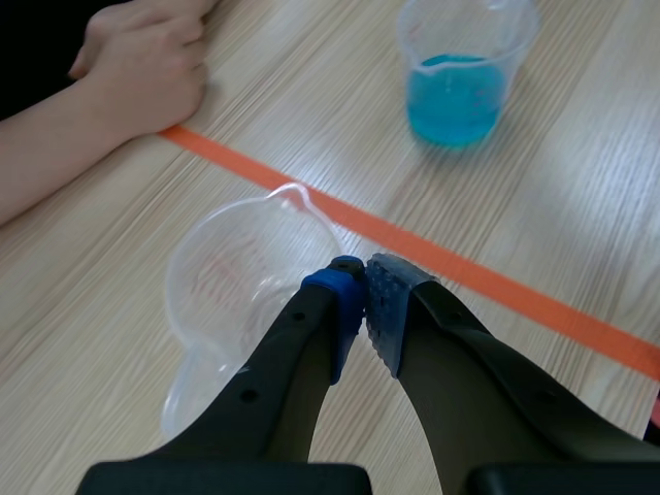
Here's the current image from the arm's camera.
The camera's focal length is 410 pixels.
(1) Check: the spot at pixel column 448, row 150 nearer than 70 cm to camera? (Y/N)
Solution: Y
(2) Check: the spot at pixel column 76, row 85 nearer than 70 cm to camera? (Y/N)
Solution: Y
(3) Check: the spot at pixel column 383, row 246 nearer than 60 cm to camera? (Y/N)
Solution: Y
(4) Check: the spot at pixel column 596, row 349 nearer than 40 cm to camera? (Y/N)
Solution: Y
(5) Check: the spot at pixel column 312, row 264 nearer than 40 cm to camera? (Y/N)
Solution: Y
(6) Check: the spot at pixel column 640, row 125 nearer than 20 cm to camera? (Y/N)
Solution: N
